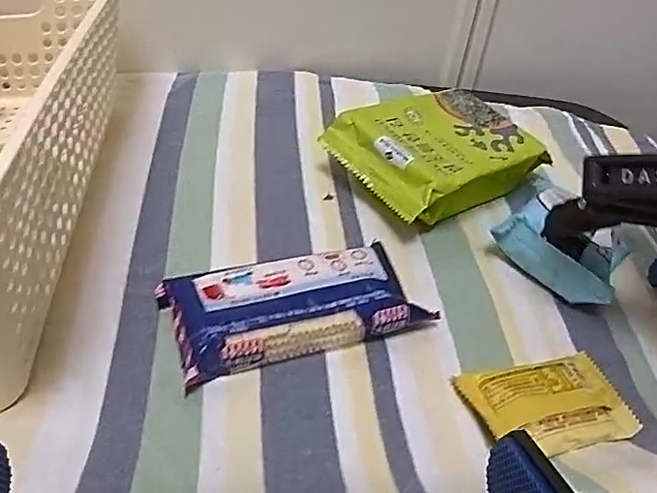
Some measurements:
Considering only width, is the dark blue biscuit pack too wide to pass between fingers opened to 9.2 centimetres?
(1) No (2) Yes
1

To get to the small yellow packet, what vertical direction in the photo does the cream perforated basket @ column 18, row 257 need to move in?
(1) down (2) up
1

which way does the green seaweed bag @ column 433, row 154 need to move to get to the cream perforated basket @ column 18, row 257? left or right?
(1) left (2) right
1

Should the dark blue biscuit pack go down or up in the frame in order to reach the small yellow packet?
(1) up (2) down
2

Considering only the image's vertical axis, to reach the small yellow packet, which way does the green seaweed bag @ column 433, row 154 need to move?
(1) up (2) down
2

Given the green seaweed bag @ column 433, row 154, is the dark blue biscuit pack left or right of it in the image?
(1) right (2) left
2

